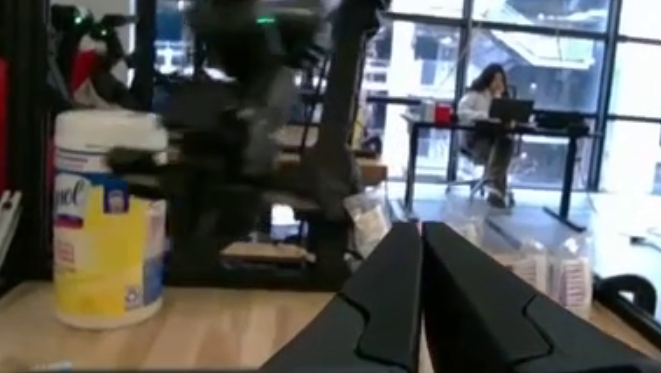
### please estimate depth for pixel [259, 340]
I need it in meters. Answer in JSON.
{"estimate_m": 0.592}

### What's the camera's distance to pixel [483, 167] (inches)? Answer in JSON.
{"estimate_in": 176.4}

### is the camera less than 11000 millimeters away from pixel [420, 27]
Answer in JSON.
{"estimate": true}

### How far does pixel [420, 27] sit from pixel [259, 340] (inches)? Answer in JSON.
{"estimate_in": 173.3}

